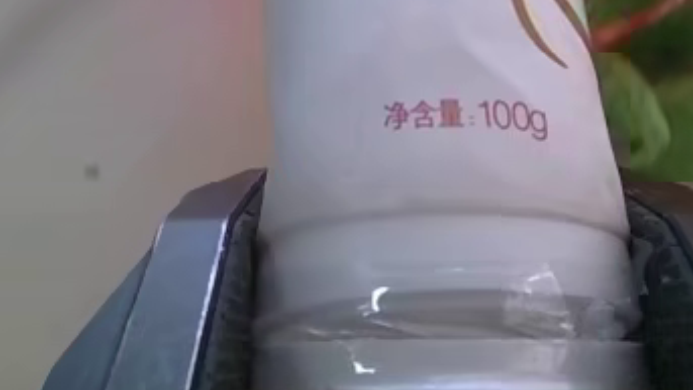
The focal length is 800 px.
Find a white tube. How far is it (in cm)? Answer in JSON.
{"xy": [445, 225], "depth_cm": 7.1}
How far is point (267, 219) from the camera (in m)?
0.080
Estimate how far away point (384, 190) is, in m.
0.074
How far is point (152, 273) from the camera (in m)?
0.071
